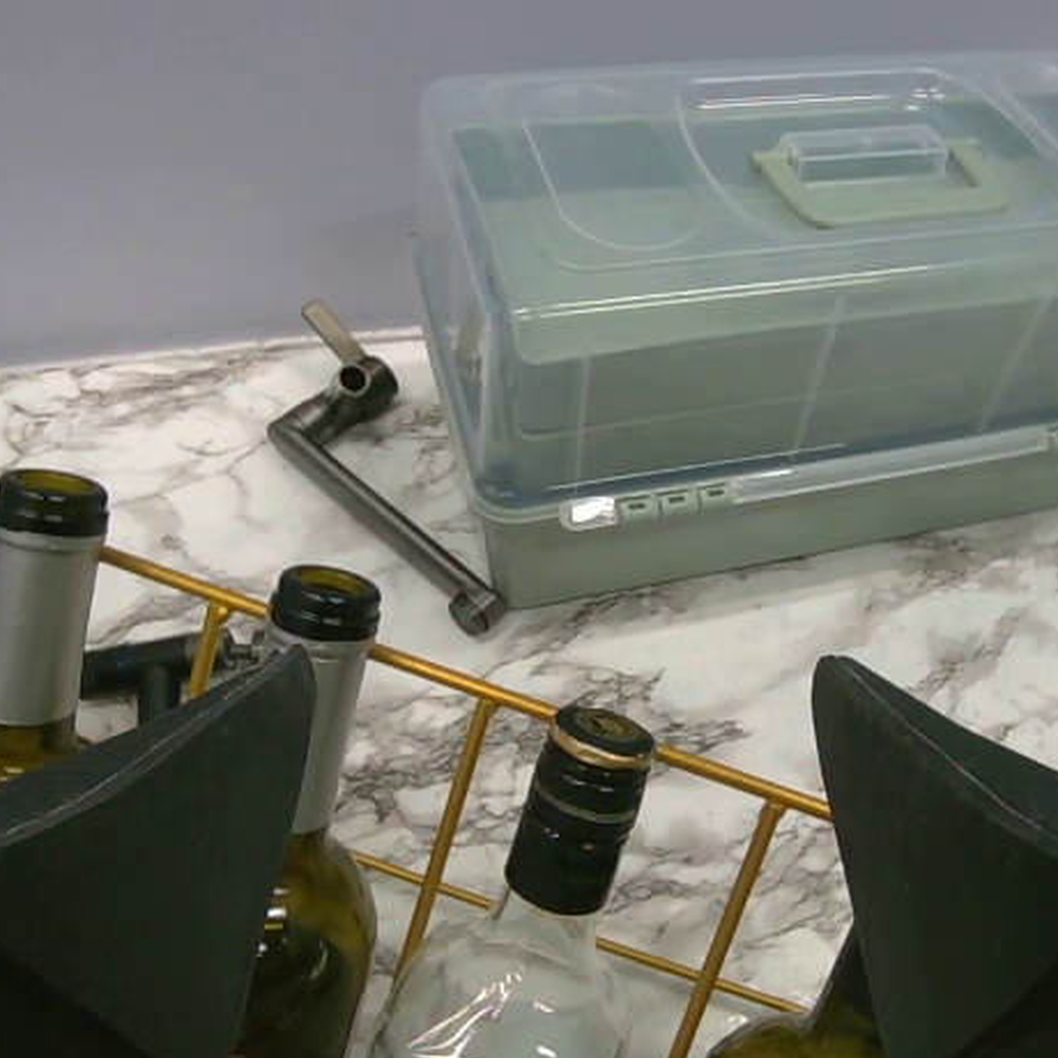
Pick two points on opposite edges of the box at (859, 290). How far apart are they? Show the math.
Actual span ≈ 26.7 cm
Edges: (816, 60), (905, 532)
Span in pixels = sqrt((905 - 816)^2 + (532 - 60)^2) = 480 px
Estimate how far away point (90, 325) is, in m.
0.581
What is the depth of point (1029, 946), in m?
0.075
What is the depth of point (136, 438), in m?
0.558
